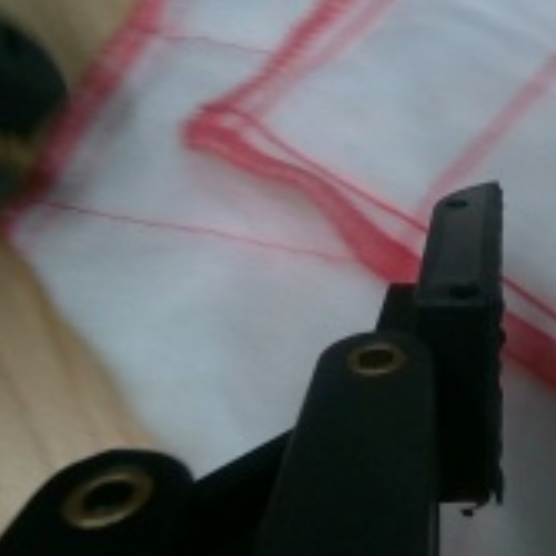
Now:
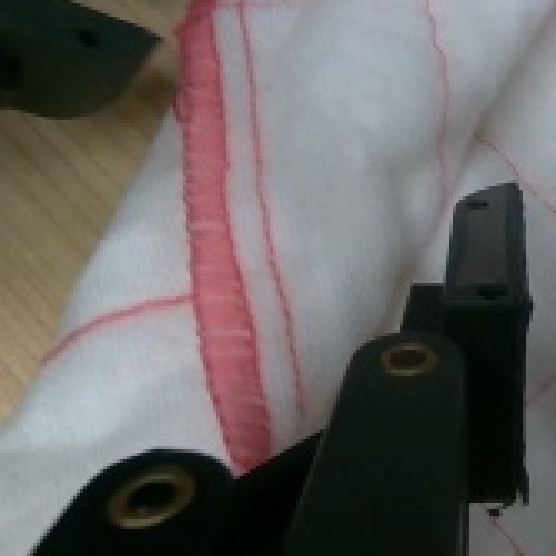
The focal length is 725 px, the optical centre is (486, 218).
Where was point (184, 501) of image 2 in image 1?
on the gripper
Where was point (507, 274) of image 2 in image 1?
on the gripper
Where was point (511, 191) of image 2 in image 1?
on the gripper
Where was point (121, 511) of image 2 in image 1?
on the gripper
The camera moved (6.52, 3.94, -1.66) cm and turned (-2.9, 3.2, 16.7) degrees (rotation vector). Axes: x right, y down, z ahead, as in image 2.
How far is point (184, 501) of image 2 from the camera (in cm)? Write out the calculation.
In image 1: it moves with the camera, so can't triangulate
Estimated depth ≈ 5.6 cm
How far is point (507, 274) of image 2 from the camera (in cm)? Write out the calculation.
In image 1: it moves with the camera, so can't triangulate
Estimated depth ≈ 7.9 cm
